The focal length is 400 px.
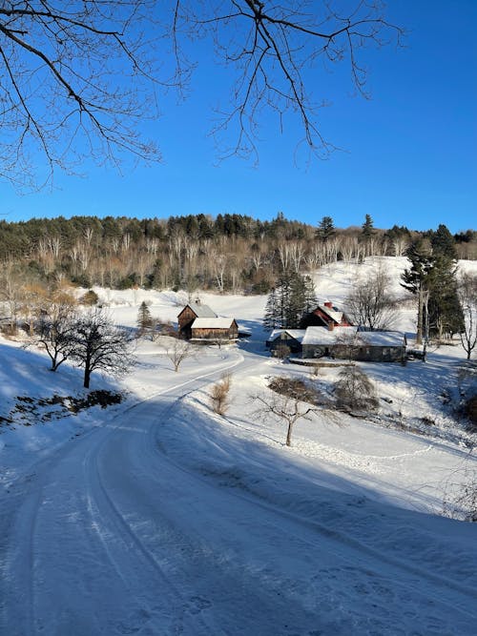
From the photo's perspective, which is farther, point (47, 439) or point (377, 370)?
point (377, 370)

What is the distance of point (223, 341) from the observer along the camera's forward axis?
66.9 metres

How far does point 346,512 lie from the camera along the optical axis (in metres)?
6.06

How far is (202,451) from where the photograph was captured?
1434 centimetres

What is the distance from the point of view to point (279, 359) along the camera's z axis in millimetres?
53094

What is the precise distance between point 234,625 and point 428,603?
171cm

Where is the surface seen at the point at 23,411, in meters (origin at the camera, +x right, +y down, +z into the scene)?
(-9.64, 4.19, 18.14)

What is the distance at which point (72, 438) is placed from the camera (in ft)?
55.5

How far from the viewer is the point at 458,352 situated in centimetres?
5275

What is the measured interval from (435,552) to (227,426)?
1882 centimetres

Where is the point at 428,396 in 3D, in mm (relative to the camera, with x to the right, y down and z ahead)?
(17180, 7062, 36531)

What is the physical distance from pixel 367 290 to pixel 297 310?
1215cm

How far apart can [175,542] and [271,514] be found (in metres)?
1.82

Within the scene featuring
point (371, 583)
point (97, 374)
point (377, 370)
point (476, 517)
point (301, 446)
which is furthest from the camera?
point (377, 370)

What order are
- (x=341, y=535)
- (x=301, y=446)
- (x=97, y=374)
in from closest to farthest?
(x=341, y=535), (x=301, y=446), (x=97, y=374)

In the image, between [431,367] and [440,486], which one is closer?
[440,486]

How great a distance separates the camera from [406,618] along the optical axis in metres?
3.26

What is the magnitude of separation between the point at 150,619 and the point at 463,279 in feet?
272

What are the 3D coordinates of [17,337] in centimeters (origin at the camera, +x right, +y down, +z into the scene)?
(-2926, 253, 5362)

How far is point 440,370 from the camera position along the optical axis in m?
42.6

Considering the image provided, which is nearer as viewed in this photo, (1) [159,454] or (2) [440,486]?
(1) [159,454]

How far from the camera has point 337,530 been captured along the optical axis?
5516 millimetres

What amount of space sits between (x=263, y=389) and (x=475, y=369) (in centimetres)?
2027
